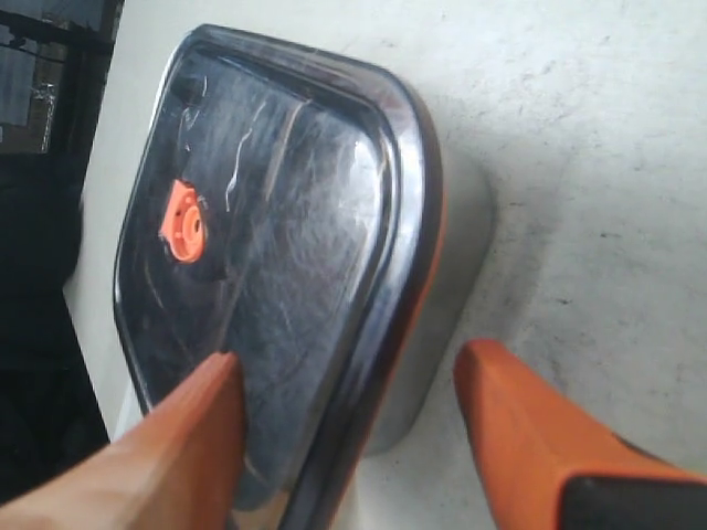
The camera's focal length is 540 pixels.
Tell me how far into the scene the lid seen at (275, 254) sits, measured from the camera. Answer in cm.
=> 16.5cm
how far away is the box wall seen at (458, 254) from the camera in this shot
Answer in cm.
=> 18.0cm
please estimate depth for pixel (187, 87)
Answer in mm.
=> 255mm
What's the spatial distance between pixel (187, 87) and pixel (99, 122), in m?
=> 0.526m
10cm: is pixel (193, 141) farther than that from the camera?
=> Yes
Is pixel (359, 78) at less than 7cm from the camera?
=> No
